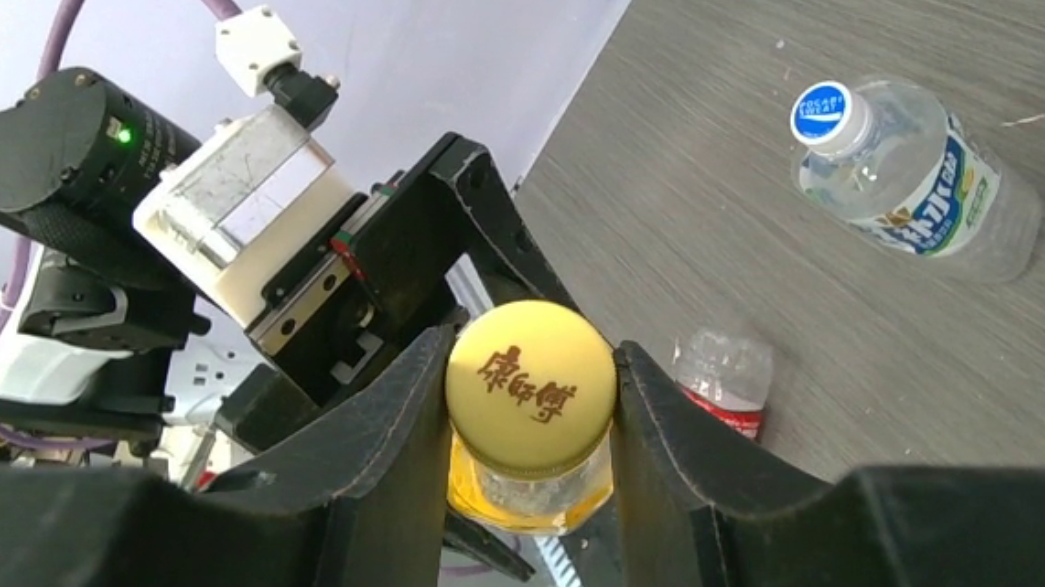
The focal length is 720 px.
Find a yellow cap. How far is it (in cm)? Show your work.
Location: (529, 372)
Endpoints: (530, 300), (530, 476)
Span in the image = 476 − 300 = 176 px
True span ≈ 2.9 cm
Depth = focal length × true span / span in the image = 720 × 2.9 / 176 = 11.9 cm
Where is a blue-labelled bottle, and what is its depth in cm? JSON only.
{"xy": [886, 161], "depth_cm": 32.1}
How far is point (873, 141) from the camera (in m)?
0.317
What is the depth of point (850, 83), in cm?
53.4
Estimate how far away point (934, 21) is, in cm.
49.4
